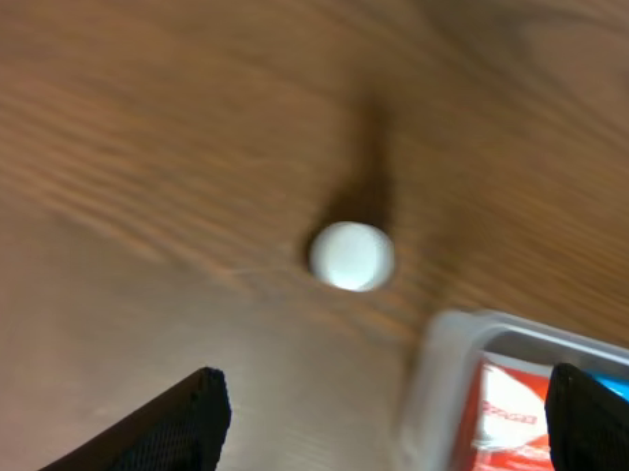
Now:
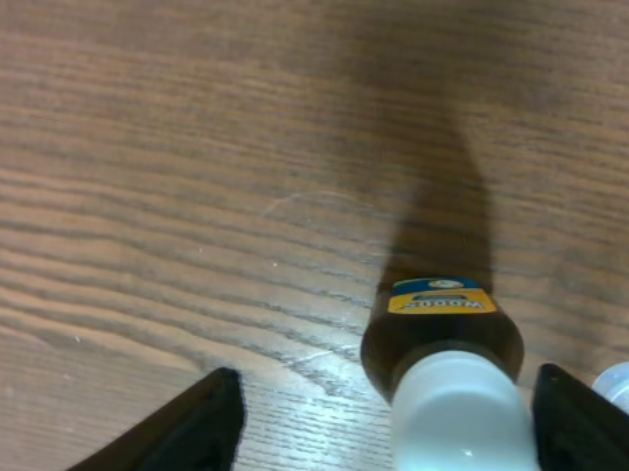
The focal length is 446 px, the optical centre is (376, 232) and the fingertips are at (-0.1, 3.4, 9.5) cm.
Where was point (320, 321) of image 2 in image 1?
[266, 246]
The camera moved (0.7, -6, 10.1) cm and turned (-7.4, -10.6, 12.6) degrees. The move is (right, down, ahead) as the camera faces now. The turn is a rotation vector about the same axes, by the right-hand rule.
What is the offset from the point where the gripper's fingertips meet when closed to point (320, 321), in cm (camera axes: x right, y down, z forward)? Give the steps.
Match in image 1: (266, 246)
Lens distortion: small
Corrected for the turn = (266, 246) rotated by (7.4, 10.6, -12.6) degrees = (349, 203)
Shift in y = 203 − 321 = -118 px
Pixels from centre = 203 − 232 = -29 px
Depth = (focal length × move down − pixels from centre × move ahead) ÷ shift = (446 × (-6) − (-29) × 10.1) ÷ (-118) = (-2676 − (-292.9)) ÷ (-118) = -2383.1 ÷ (-118) = 20.2 cm
Right of the camera = (x − centre x) × depth ÷ focal length = (320 − 376) × 20.2 ÷ 446 = -2.5 cm
Down from the camera = (y − centre y) × depth ÷ focal length = (321 − 232) × 20.2 ÷ 446 = 4.0 cm
Offset = (right, down, depth) − fingertips = (-2.5, 4.0, 20.2) − (-0.1, 3.4, 9.5) = (-2.4, 0.6, 10.7) cm
If I closed now, would that point be between the fingertips? no
